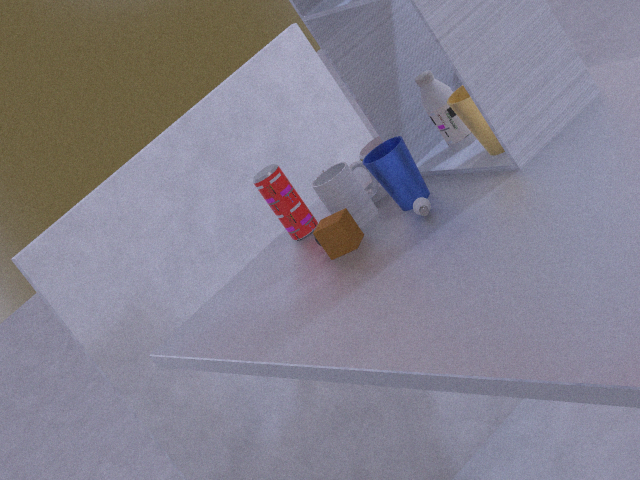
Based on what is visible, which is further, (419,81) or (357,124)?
(357,124)

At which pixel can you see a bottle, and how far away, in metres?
(443, 112), 2.330 metres

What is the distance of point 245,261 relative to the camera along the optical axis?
111.21 inches

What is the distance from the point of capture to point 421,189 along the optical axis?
2.27 metres

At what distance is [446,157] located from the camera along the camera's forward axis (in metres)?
2.37

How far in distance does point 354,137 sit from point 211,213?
0.37 meters

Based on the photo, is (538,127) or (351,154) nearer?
(538,127)

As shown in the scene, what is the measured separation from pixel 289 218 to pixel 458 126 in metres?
0.34

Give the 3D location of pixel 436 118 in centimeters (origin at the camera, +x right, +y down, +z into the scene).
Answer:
(19.1, -19.9, 233.9)

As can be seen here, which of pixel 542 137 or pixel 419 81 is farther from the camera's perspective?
pixel 419 81

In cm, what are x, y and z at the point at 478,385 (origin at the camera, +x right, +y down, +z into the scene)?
(18.6, 17.1, 167.3)

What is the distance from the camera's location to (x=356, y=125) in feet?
9.76

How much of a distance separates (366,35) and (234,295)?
494 millimetres

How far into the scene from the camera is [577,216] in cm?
187.9

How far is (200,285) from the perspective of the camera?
2771mm

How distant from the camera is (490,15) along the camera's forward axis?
2.12m

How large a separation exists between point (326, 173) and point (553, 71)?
0.43 meters

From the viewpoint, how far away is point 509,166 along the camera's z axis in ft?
7.10

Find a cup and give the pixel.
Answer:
(397, 172)
